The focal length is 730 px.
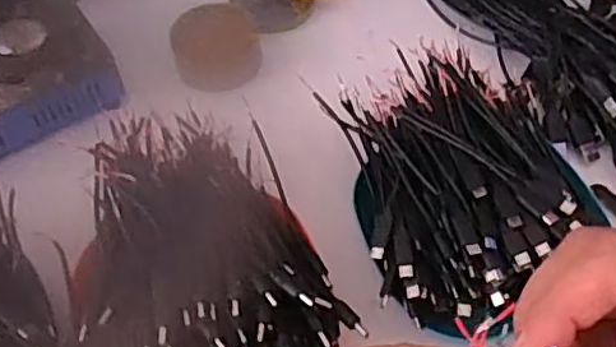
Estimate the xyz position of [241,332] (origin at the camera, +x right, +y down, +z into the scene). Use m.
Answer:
(-0.032, 0.077, 0.355)

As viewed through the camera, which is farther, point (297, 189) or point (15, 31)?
point (15, 31)

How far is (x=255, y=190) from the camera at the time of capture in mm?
429

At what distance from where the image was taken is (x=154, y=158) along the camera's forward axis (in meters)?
0.416

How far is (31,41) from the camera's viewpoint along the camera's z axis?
49.6 centimetres

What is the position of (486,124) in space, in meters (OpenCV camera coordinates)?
(0.106, -0.029, 0.429)

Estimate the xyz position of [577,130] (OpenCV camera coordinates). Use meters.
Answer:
(0.181, -0.029, 0.485)

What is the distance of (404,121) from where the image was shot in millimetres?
437

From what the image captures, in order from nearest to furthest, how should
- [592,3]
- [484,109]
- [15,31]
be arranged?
[484,109] → [15,31] → [592,3]

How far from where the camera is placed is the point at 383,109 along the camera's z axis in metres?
0.448

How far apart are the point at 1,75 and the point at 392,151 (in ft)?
0.863

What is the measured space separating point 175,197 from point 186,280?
5.9 cm

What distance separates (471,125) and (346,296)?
0.408ft

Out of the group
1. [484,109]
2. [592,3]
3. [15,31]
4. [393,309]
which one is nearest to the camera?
[393,309]

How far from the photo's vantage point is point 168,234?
0.379m

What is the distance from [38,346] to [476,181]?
24.5cm

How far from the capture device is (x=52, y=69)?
0.496m

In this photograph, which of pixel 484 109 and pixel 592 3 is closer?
pixel 484 109

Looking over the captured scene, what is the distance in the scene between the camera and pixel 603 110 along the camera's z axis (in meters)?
0.481

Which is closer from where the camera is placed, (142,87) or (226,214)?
(226,214)

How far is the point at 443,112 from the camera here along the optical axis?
0.434 m

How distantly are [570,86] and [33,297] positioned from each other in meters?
0.363

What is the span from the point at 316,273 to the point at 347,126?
4.08 inches
